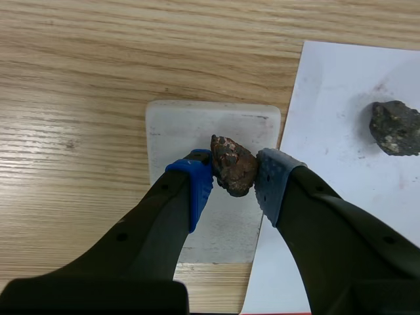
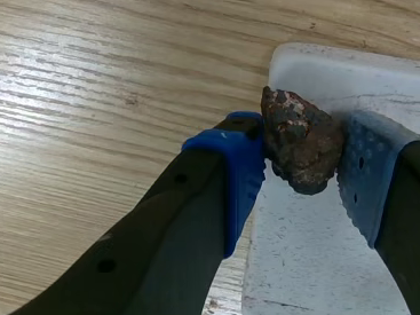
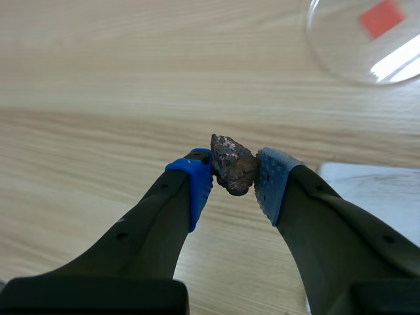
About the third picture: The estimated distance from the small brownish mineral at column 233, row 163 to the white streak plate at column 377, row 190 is 0.091 m.
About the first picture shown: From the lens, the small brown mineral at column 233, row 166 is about 0.127 m away.
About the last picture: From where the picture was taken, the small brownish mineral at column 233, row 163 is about 0.127 m away.
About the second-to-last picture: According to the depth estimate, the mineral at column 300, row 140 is 0.124 m from the camera.
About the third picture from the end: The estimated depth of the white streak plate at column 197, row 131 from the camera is 0.117 m.
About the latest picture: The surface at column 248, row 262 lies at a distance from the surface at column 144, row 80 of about 0.178 m.
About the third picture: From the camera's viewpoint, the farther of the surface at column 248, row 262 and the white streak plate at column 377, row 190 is the surface at column 248, row 262.
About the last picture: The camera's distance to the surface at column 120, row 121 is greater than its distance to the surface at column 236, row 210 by 0.046 m.
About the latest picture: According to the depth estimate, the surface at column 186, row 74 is 0.219 m from the camera.
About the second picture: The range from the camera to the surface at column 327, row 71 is 0.107 m.
